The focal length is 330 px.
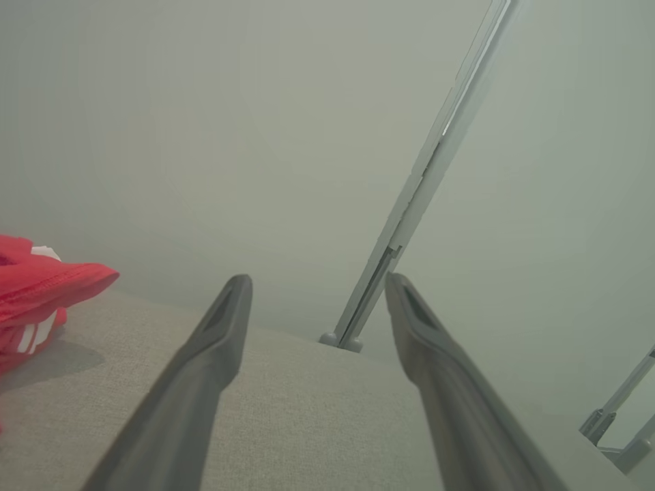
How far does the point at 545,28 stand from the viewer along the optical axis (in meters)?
0.669

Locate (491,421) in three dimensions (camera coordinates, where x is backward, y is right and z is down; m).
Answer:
(-0.058, 0.029, 0.031)

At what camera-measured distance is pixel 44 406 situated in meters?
0.238

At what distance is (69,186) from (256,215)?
1.113 feet

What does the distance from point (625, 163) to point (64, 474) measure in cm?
112.7

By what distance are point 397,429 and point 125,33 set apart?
0.712 meters

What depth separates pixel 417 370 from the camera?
0.254 feet

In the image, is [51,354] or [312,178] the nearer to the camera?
[51,354]

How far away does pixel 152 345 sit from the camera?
0.351m

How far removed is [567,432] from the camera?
1.829 ft

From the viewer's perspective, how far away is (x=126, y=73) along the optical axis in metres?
0.560

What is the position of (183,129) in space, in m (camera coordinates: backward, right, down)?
(-0.607, -0.260, -0.210)

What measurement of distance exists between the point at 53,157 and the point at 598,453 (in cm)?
106.9

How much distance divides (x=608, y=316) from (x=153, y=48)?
4.242 feet

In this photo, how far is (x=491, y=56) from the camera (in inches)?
26.15

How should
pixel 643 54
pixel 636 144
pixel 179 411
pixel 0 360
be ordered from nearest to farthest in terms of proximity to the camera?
pixel 179 411 < pixel 0 360 < pixel 643 54 < pixel 636 144

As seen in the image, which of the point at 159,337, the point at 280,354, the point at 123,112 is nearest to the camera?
the point at 159,337

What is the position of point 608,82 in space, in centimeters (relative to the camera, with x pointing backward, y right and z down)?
(-72.4, 61.4, -35.8)

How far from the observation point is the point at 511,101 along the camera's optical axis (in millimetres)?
709

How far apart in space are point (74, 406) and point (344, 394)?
0.270 m

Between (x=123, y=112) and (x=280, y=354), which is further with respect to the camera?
(x=123, y=112)

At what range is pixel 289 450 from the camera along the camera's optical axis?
28.8 cm

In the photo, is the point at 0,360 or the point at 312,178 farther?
the point at 312,178
